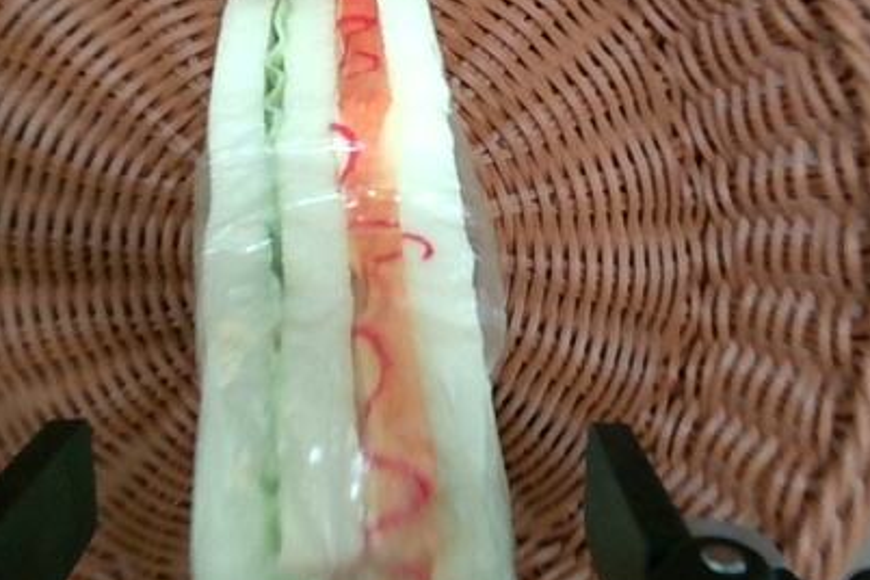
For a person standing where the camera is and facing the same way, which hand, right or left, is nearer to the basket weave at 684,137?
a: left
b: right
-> b
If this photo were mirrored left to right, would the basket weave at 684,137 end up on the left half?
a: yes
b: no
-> a
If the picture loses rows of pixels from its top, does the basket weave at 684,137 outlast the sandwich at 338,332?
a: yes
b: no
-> b
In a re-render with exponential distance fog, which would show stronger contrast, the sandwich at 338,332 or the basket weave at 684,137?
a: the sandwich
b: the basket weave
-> a
